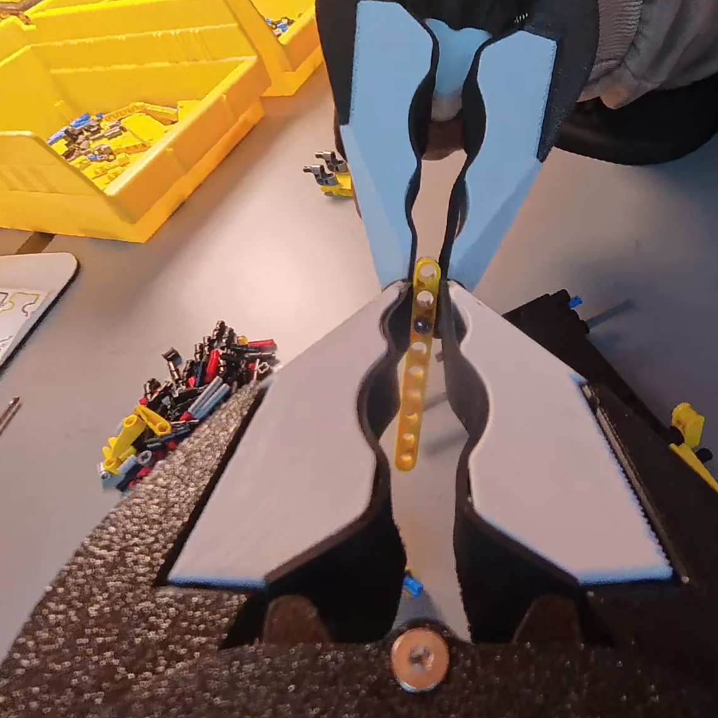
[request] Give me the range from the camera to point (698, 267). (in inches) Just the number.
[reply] 9.5
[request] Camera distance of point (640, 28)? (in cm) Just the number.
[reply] 24.3
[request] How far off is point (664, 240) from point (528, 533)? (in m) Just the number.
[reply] 0.262
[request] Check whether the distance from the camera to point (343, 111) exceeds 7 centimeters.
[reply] Yes.
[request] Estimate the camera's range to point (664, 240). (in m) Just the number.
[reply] 0.260
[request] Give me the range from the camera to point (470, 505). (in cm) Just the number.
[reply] 7.2
